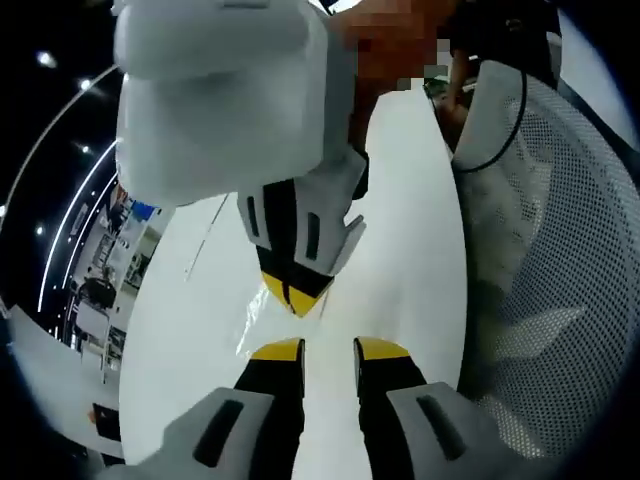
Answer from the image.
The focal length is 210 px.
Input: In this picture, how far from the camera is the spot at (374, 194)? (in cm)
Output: 30.9 cm
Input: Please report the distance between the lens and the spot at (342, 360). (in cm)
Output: 20.7 cm
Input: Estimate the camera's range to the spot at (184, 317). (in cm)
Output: 40.5 cm
